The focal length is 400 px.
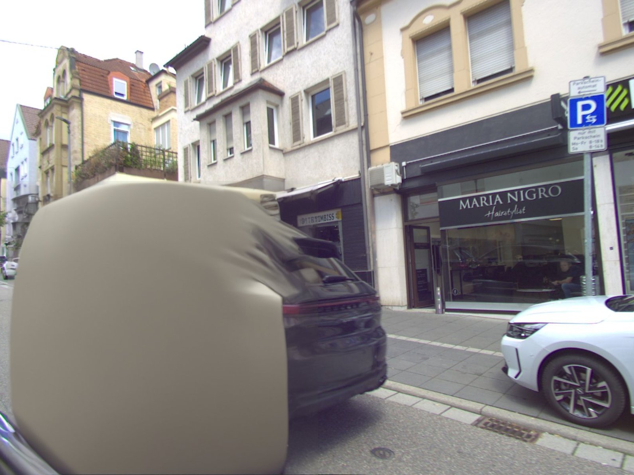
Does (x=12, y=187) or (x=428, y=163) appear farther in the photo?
(x=12, y=187)

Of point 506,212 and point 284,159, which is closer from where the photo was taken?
point 506,212

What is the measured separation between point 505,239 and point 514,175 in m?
8.83

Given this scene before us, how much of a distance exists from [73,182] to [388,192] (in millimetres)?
23808

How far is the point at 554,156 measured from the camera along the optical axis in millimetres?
7542

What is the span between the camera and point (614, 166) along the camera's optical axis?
22.7ft

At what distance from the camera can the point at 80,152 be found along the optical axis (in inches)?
1045

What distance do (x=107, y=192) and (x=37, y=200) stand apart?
1458 centimetres

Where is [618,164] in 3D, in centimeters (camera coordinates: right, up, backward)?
(534, 126, -686)

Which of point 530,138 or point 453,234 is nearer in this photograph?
point 530,138

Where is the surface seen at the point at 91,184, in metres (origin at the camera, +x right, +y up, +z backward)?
(-13.42, 3.09, -23.92)

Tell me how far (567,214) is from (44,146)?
32590mm

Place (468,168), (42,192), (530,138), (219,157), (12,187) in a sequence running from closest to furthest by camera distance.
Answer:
(530,138) < (468,168) < (219,157) < (42,192) < (12,187)

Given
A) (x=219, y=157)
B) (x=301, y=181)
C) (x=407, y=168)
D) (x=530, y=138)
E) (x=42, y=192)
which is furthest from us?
(x=42, y=192)

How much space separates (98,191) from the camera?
2321 cm

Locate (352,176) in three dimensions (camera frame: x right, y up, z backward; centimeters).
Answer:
(96, 162, -1074)

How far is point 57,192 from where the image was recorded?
26.3 meters

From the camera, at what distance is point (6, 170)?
1708 inches

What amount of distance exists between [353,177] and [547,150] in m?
4.64

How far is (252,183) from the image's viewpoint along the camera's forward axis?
1238 cm

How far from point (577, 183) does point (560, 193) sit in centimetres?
32

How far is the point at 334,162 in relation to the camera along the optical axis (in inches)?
438

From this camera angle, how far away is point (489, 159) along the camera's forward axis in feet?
27.4
